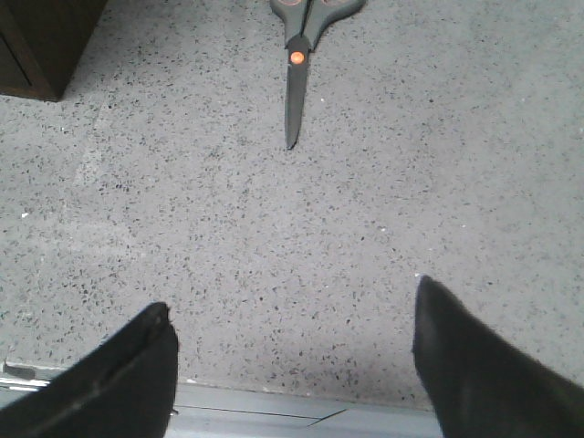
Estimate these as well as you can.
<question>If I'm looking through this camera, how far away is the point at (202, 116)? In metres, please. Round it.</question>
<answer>~0.32 metres.</answer>
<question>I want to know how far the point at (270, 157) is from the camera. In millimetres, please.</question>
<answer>~307 millimetres.</answer>
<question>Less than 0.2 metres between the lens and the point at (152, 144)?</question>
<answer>No.</answer>
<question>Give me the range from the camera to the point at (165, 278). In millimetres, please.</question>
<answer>~261 millimetres.</answer>
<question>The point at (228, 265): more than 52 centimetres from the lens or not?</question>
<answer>No.</answer>
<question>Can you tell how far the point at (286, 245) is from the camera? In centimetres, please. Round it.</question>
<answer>~28 centimetres.</answer>
